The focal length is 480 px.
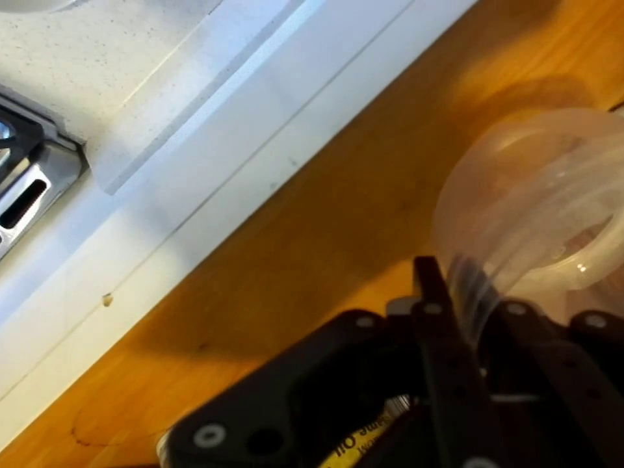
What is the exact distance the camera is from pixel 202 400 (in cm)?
25.7

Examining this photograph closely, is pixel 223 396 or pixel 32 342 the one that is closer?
pixel 223 396

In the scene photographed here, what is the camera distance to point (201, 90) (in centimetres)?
66.6

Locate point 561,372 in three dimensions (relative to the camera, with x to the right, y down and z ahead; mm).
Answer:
(49, 27, 89)

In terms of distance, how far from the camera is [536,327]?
11.3 centimetres

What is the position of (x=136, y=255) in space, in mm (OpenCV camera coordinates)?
(-64, 8, 182)

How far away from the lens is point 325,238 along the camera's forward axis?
20.0 centimetres

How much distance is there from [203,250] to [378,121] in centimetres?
7.5

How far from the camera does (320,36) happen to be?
0.166 m

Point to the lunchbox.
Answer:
[522, 195]

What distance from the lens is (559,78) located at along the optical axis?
0.202 m

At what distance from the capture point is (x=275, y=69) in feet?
0.565

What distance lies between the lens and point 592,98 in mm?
232

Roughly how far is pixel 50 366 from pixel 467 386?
0.165m

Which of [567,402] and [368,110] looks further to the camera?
[368,110]

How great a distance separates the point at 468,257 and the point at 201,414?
0.102 meters

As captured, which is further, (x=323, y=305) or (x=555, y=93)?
(x=323, y=305)

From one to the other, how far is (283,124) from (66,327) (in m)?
0.113
